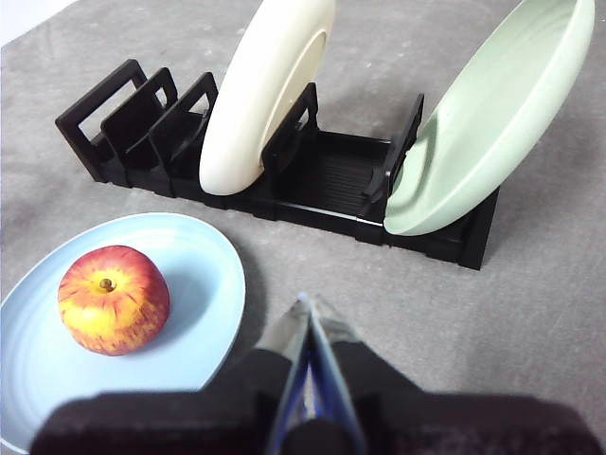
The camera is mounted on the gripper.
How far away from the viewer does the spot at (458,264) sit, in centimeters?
33.6
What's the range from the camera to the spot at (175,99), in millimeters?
489
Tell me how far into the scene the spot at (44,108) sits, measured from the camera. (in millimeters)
594
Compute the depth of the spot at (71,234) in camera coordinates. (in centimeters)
42.4
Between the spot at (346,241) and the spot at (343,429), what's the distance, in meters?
0.296
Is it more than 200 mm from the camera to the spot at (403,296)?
Yes
